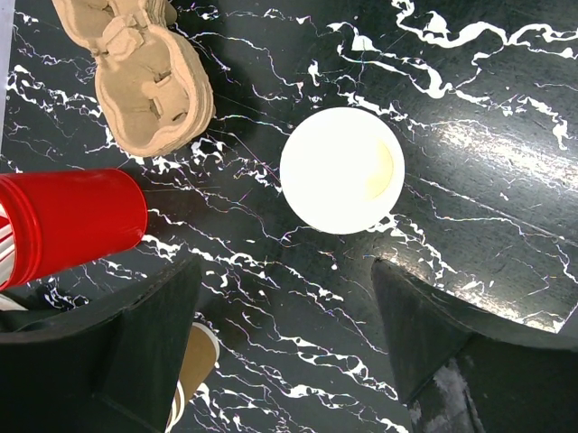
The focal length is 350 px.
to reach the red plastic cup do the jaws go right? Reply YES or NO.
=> NO
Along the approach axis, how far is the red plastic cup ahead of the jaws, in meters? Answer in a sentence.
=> The red plastic cup lies ahead of the gripper tips, along the gripper axis, by 0.137 meters.
